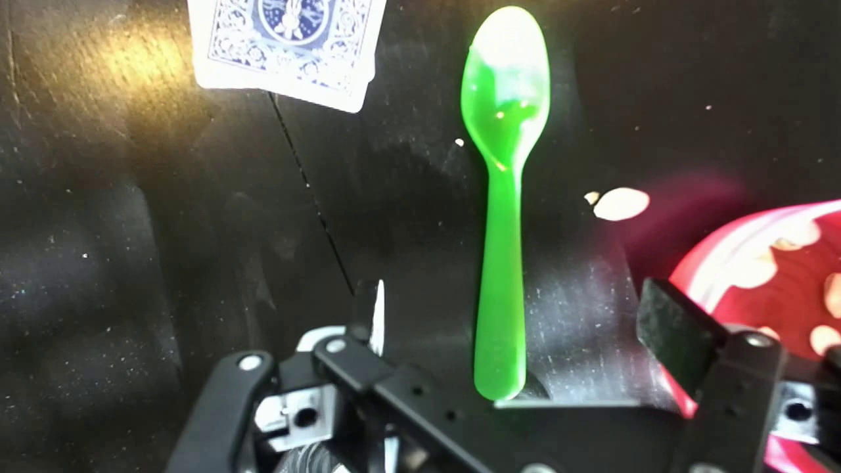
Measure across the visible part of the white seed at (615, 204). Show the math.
Real size ≈ 2.4 cm
Endpoints: (593, 209), (649, 198)
Apparent size = √((649 − 593)² + (209 − 198)²) = 57 px
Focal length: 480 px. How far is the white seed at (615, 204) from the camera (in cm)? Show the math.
Depth = focal length × real size / apparent size = 480 × 2.4 / 57 = 20.2 cm
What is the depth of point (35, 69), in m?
0.181
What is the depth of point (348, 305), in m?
0.207
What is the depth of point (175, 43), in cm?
18.0
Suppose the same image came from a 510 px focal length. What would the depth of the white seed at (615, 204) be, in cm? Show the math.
Depth = focal length × real size / apparent size = 510 × 2.4 / 57 = 21.5 cm
